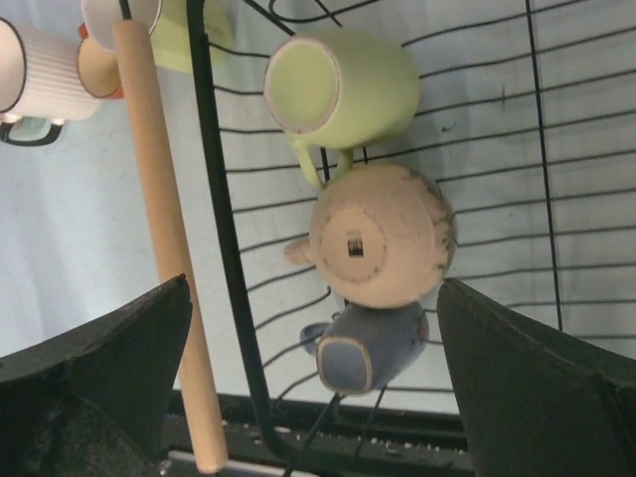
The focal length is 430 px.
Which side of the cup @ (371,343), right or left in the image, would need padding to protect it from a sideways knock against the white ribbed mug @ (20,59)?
left
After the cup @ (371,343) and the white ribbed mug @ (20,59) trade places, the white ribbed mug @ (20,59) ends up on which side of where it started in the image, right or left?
right
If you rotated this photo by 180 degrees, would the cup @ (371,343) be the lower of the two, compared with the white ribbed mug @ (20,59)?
no
